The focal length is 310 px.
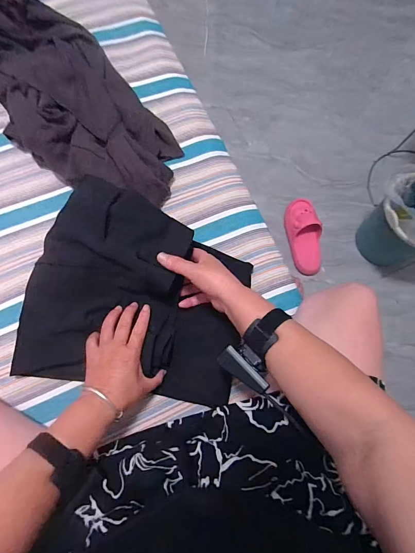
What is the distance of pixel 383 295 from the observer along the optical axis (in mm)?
1113

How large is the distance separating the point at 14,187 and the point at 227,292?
0.459 metres

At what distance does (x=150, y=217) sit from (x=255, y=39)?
155.2 centimetres

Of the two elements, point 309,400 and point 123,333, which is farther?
point 123,333

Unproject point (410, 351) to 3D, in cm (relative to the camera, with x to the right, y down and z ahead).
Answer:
(69.8, 25.8, 106.8)

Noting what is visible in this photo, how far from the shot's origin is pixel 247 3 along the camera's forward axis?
1.674m

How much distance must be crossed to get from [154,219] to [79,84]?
13.40 inches

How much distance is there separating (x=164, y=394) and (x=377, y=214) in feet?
3.019

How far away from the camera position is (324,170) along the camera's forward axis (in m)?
1.262

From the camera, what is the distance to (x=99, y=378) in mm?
423

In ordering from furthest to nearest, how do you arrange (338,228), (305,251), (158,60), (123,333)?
(338,228) → (305,251) → (158,60) → (123,333)

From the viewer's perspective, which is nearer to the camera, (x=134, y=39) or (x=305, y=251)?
(x=134, y=39)

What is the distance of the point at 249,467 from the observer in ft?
1.103

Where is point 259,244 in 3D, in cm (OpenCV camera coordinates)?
(9.6, -5.8, 56.7)

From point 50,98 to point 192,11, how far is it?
1.453 meters

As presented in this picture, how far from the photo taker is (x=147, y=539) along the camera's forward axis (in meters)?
0.295

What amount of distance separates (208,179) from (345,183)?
850 millimetres

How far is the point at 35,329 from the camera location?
0.462 m

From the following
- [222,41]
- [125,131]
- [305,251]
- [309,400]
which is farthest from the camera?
[222,41]

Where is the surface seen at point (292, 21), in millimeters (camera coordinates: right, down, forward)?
(447, -1345, 1635)

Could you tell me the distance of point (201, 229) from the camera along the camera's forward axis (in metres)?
0.554

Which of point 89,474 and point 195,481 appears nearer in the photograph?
point 195,481

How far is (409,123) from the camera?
138.2cm
